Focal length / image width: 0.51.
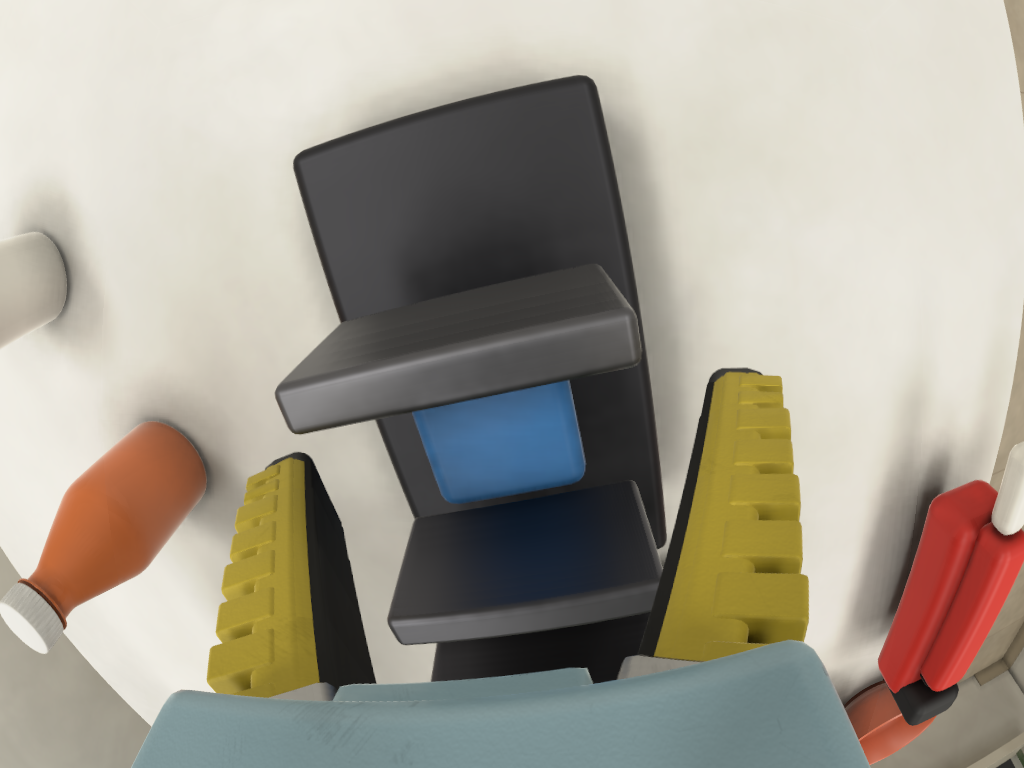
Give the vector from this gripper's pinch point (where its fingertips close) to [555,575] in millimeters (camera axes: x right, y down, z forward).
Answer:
(14, 37, 11)

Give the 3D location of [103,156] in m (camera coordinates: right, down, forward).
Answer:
(-0.235, -0.131, 0.216)

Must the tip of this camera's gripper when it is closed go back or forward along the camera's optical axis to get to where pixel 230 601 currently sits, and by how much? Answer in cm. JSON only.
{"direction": "back", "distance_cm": 5.8}

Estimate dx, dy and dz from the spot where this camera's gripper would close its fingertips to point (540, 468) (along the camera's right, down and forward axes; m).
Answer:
(0.010, 0.007, 0.032)

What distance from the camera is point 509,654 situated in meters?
0.18

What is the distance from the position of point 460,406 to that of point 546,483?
0.04m

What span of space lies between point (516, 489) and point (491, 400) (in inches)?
1.36

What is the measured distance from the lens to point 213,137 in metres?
0.22

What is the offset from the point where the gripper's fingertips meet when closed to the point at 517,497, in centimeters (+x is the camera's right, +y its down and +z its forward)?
(0.3, 3.1, 9.5)

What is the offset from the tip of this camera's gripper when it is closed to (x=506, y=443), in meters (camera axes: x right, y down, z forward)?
(-0.001, -0.001, 0.028)

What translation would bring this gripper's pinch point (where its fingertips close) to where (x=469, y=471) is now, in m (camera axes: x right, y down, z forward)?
(-0.014, 0.009, 0.033)

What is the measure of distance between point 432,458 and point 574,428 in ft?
0.16

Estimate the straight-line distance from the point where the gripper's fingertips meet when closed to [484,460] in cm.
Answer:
3.2

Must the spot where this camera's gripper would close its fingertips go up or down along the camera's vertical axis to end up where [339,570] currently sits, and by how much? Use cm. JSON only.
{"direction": "down", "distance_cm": 2.2}

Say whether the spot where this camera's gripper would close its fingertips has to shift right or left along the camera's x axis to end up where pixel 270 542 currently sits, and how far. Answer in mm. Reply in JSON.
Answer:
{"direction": "left", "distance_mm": 50}

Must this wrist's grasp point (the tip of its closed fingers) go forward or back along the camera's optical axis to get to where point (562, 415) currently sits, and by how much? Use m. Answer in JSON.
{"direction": "forward", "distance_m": 0.024}

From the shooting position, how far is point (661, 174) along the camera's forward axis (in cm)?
22.4

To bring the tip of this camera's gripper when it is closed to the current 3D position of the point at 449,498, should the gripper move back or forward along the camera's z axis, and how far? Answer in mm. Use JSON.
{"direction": "forward", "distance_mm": 38}

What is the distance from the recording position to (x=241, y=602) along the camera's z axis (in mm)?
81

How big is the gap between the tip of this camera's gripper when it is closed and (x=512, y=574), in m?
0.04
